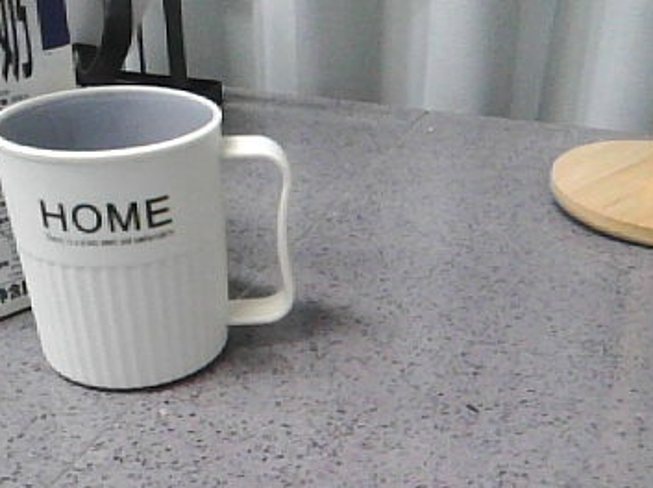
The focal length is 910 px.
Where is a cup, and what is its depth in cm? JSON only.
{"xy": [108, 169], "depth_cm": 30.0}
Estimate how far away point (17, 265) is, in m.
0.390
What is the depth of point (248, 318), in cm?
37.7
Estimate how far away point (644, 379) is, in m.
0.369
